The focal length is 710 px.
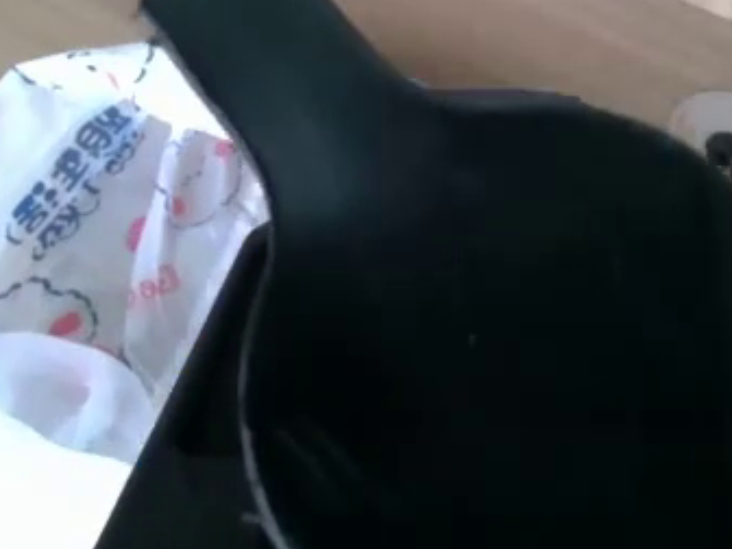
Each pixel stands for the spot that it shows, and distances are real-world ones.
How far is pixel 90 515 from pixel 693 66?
429 millimetres

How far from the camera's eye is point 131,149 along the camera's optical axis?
433 mm

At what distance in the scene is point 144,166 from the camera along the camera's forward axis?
1.425 ft

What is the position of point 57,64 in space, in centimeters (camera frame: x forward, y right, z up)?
(38.9, -17.1, 11.7)

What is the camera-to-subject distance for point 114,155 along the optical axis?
0.430m

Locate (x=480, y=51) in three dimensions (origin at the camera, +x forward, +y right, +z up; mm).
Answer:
(479, 76, 149)

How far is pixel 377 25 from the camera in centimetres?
50.0

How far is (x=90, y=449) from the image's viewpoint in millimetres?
356

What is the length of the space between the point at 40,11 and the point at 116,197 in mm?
217

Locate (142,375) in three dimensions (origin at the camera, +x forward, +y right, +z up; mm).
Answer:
(375, -119, -54)

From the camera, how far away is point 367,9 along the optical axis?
1.666ft

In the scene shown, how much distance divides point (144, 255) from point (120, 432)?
102 millimetres

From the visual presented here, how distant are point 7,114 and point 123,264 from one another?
10.3 centimetres

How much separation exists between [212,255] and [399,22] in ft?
0.714

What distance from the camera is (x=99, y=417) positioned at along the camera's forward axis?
1.171 ft

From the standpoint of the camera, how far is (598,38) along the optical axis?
1.553 feet

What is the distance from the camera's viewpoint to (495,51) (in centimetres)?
47.7
